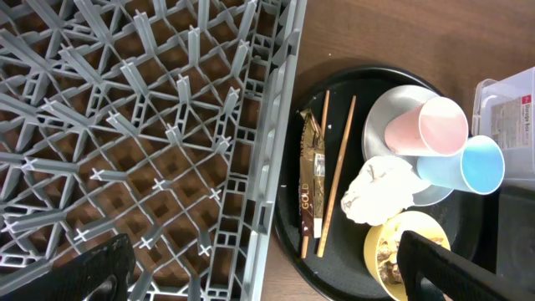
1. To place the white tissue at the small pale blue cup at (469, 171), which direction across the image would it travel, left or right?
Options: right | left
right
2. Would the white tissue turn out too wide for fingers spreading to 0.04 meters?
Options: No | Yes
Yes
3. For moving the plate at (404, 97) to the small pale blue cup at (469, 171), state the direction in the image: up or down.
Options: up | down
down
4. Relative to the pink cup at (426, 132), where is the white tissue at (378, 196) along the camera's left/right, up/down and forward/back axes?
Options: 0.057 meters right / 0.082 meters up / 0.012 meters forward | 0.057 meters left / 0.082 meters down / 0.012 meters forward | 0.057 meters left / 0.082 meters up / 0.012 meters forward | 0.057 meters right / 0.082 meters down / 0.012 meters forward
0.057 meters left / 0.082 meters down / 0.012 meters forward
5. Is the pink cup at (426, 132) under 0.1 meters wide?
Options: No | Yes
Yes
